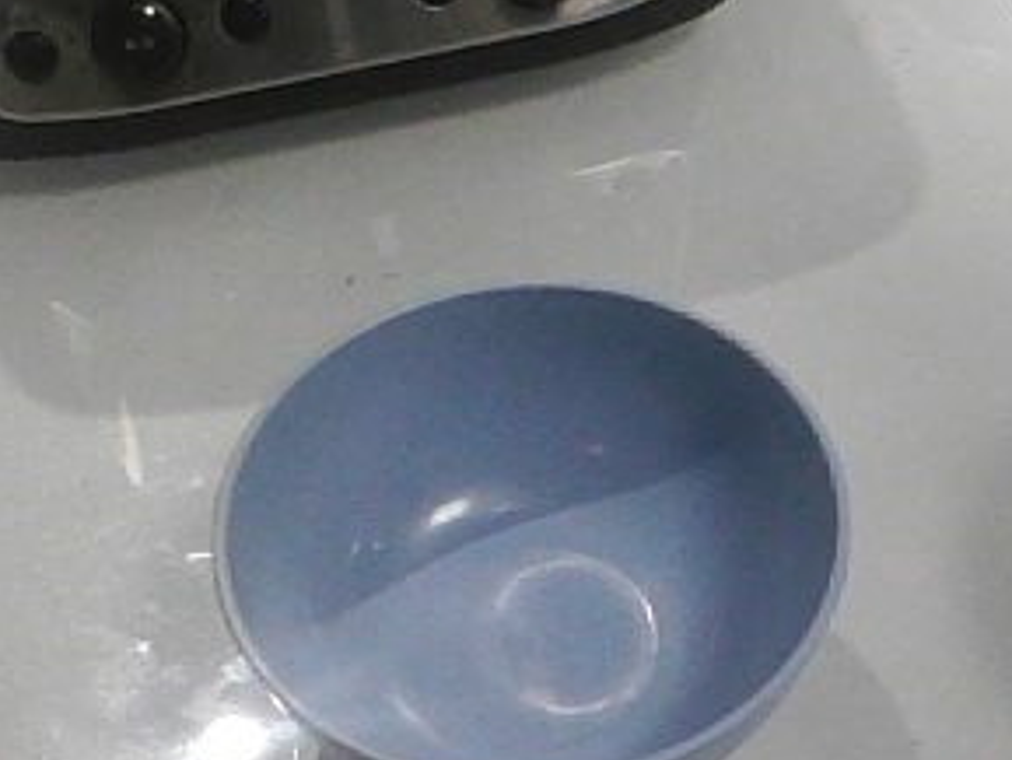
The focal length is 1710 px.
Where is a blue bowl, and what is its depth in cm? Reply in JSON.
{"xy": [534, 523], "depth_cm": 42.8}
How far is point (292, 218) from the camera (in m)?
0.510
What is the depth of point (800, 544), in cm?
37.4
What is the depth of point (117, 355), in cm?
47.9
